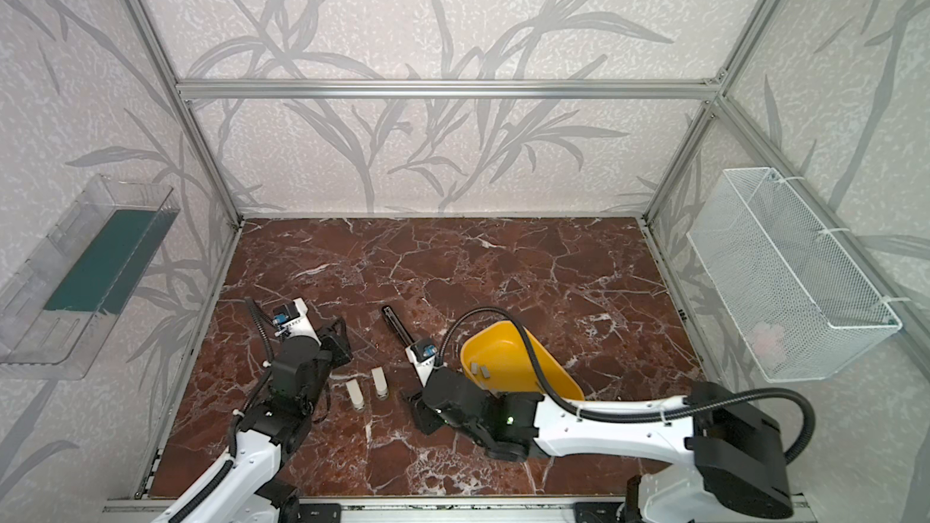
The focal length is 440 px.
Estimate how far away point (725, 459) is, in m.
0.42
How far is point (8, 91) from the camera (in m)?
0.60
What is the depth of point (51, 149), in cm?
66.8
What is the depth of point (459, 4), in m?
0.85
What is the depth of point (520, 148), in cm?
112.3
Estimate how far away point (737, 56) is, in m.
0.90
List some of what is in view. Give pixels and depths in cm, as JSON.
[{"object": "white wire basket", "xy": [792, 319], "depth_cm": 78.2}]
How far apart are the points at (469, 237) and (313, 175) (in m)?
0.46
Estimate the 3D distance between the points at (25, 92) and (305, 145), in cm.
54.9
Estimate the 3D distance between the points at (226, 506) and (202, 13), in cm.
86.2
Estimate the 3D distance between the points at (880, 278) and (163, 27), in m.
1.30
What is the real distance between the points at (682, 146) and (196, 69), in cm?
115.2
